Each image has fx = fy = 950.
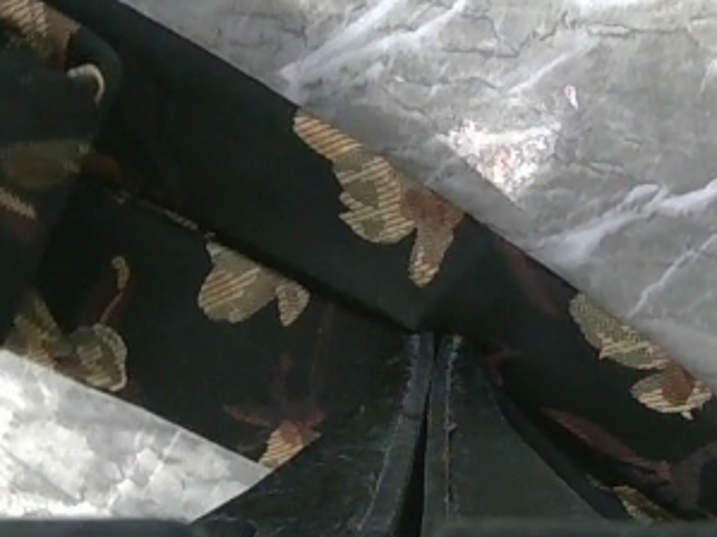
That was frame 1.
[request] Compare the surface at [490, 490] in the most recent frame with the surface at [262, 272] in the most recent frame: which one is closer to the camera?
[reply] The surface at [490, 490] in the most recent frame.
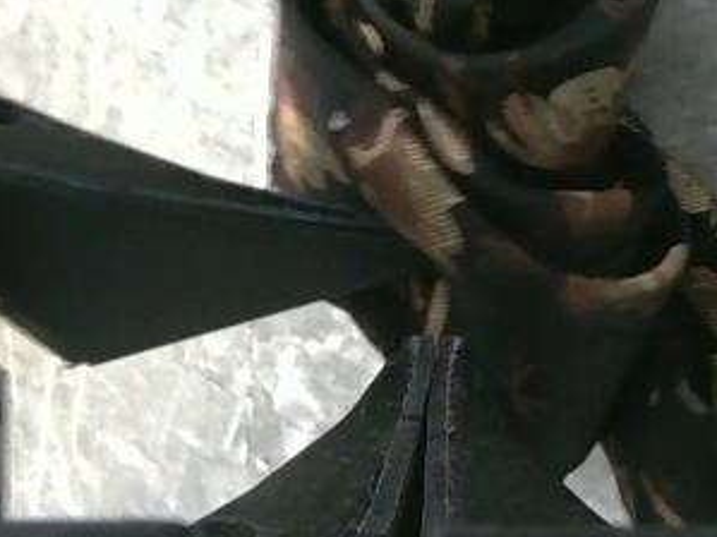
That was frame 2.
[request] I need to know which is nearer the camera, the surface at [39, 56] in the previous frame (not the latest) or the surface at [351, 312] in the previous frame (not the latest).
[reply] The surface at [39, 56] in the previous frame (not the latest).
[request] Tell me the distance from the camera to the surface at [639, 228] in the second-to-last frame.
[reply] Roughly 13.1 centimeters.
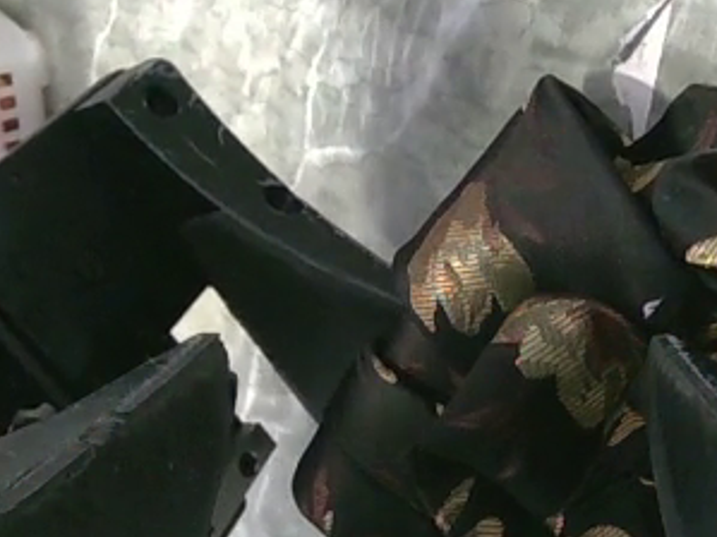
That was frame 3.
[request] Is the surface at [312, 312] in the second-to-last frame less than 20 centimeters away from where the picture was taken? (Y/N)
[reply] N.
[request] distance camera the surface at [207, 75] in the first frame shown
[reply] Roughly 13.6 centimeters.
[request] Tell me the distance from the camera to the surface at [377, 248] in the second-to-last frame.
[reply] Roughly 18.1 centimeters.
